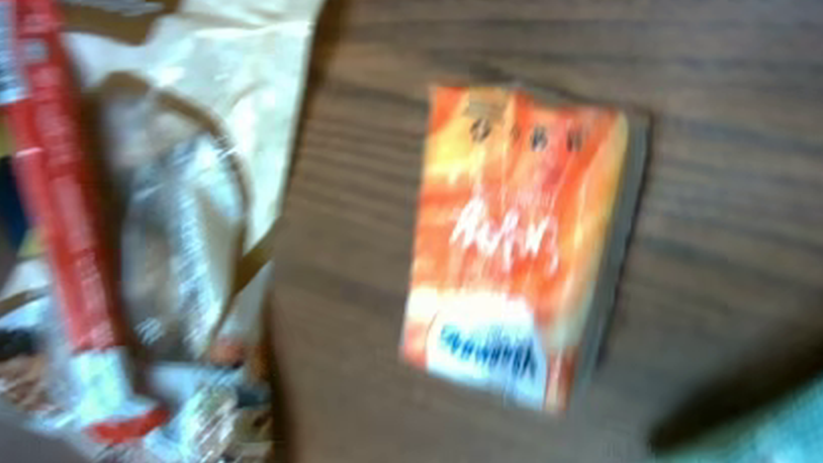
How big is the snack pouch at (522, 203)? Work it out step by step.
True span ≈ 7.3 cm
Endpoints: (487, 389), (543, 99)
Apparent span = √((543 - 487)² + (389 - 99)²) = 295 px
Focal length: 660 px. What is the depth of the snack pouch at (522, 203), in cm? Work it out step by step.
Distance = focal length × true span / apparent span = 660 × 7.3 / 295 = 16.3 cm
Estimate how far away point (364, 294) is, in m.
0.216
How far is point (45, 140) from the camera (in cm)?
20.4
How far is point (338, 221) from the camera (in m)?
0.214
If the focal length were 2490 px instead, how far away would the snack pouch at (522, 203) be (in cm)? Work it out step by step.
Distance = focal length × true span / apparent span = 2490 × 7.3 / 295 = 61.6 cm
